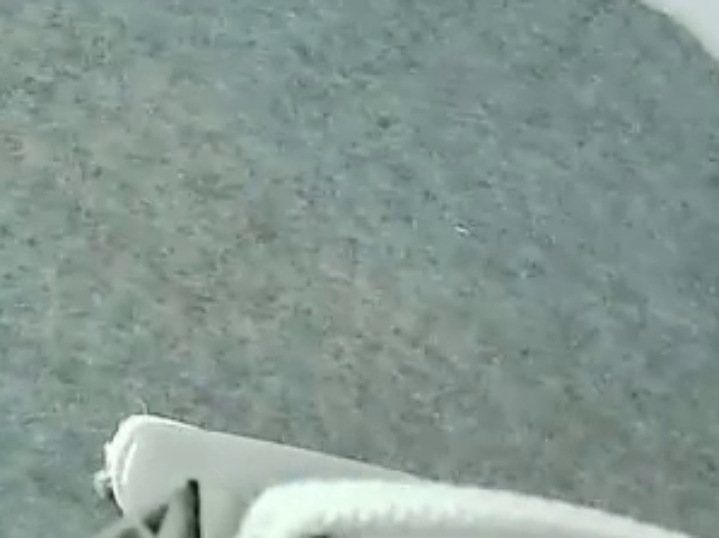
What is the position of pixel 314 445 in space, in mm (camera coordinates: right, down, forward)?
(-14, 56, 343)

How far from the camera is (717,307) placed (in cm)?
42.7

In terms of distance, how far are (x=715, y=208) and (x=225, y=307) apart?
0.21 metres

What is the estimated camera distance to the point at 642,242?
434 mm

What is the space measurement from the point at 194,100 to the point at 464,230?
0.11 meters

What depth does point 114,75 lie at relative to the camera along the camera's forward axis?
1.334 feet

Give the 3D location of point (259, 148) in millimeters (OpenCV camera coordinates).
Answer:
(-37, -44, 406)

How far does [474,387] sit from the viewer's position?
14.74 inches

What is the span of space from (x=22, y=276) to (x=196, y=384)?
0.07 m

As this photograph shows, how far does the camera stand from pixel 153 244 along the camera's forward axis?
369mm

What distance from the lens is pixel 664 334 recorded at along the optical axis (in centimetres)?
41.3

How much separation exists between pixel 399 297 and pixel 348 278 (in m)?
0.02

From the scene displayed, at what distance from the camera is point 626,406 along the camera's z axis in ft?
1.28

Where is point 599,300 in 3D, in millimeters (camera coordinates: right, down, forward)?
(90, 12, 412)

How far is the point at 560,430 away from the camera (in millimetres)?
375

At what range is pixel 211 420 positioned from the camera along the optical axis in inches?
13.28

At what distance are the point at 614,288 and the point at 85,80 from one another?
8.25 inches

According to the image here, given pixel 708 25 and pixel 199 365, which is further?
pixel 708 25

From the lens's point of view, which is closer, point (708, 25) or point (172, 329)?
point (172, 329)

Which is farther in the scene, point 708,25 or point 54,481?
point 708,25
